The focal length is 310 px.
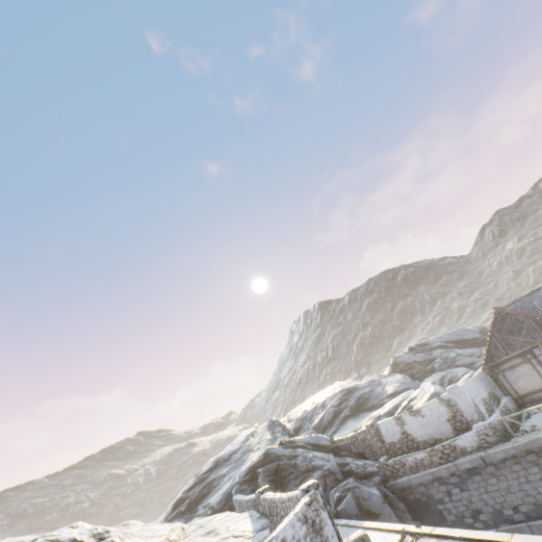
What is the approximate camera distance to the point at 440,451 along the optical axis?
17.2 meters

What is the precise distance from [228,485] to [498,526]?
54.6 feet

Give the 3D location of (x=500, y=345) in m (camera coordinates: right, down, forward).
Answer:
(15.32, 4.97, 20.09)

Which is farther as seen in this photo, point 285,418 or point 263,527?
point 285,418

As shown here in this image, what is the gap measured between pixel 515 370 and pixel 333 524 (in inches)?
655

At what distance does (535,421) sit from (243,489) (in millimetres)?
17943

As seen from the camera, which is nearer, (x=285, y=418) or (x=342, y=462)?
(x=342, y=462)

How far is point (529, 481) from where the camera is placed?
47.0 feet

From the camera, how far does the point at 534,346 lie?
1891cm

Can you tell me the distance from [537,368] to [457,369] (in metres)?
13.5

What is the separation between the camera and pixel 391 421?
19926 millimetres

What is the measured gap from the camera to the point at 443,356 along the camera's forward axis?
36.7 m

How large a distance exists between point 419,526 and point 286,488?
9886mm

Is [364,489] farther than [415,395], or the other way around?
[415,395]

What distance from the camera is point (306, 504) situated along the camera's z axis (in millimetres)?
10282

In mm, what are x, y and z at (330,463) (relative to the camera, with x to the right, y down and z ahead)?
(3812, 12159, 19408)

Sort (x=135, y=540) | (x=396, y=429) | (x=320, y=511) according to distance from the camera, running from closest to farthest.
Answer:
(x=320, y=511)
(x=135, y=540)
(x=396, y=429)

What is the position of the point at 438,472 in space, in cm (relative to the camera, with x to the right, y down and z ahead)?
(929, 1113, 1681)

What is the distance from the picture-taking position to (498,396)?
65.3ft

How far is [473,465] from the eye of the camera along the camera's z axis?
622 inches

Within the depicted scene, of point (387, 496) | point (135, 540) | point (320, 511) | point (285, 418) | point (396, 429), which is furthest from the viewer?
point (285, 418)

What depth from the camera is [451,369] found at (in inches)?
1277

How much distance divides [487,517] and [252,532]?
1169 centimetres
